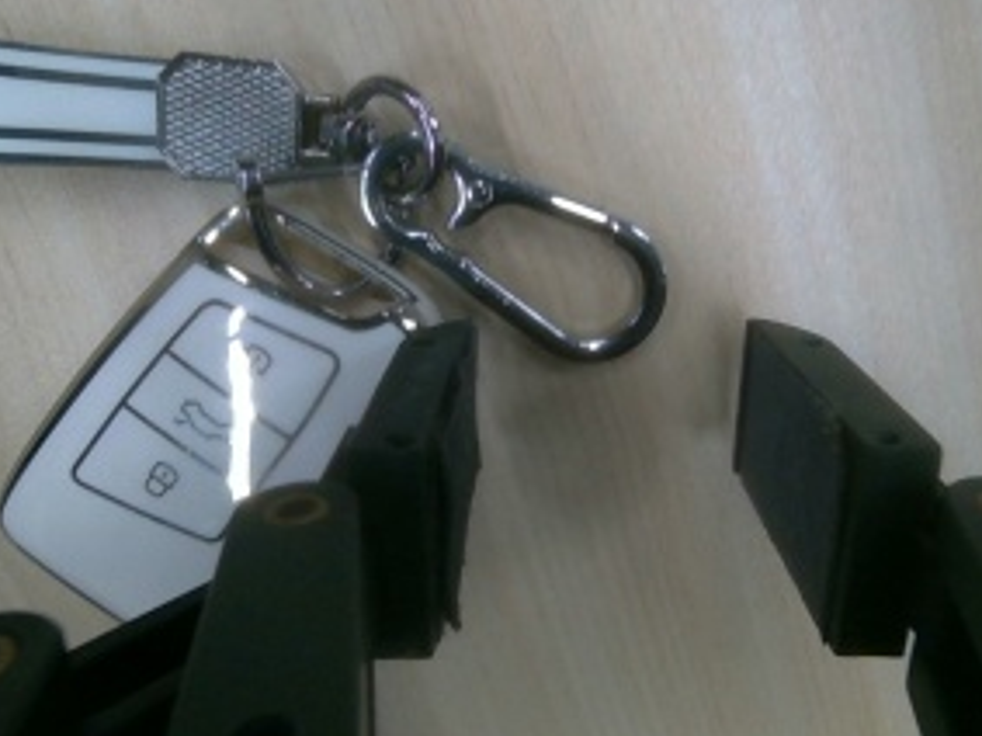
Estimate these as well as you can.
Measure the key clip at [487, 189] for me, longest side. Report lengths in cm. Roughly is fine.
Approximately 5 cm.
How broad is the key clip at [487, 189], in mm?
19 mm
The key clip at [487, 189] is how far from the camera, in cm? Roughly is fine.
11 cm from the camera.
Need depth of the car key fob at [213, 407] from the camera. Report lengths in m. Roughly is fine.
0.12 m.
